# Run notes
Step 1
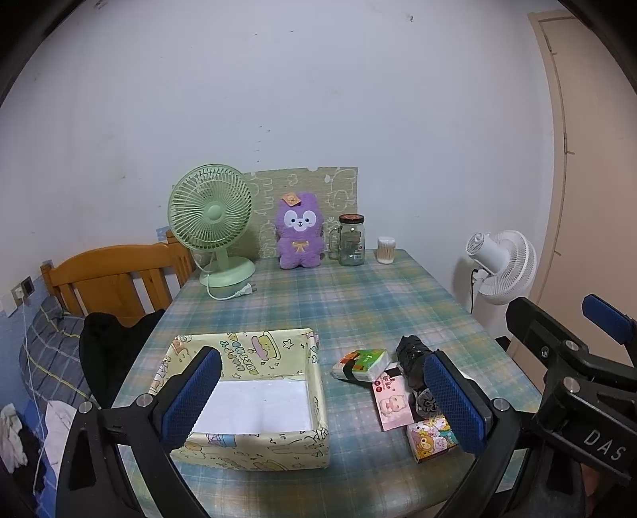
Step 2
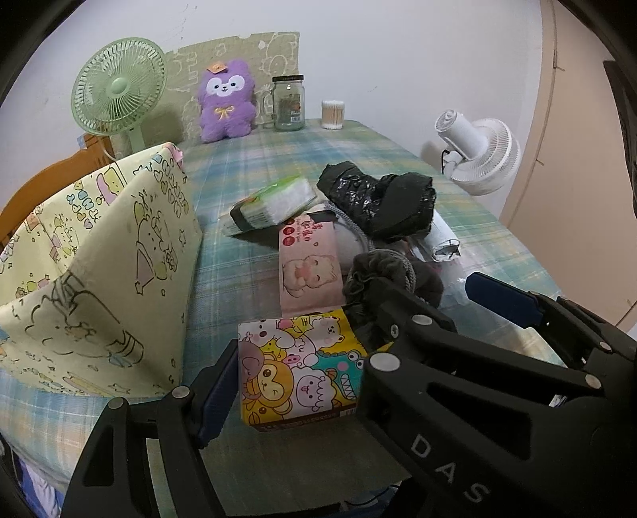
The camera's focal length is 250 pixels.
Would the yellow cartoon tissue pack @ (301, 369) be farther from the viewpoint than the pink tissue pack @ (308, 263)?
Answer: Nope
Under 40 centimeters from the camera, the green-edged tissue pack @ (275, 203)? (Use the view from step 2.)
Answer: Yep
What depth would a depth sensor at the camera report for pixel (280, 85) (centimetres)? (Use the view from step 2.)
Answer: 41.6 centimeters
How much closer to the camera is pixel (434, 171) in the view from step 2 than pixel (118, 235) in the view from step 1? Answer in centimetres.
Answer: 32.1 centimeters
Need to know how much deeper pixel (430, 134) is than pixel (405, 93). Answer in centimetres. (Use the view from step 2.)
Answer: 12.4 centimeters
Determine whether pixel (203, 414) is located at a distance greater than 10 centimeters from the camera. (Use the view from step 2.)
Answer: Nope
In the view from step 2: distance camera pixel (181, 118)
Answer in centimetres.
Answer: 47.5 centimeters
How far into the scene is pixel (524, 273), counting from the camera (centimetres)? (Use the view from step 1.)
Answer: 60.6 centimeters
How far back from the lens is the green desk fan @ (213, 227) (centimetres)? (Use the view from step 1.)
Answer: 52.6 centimeters
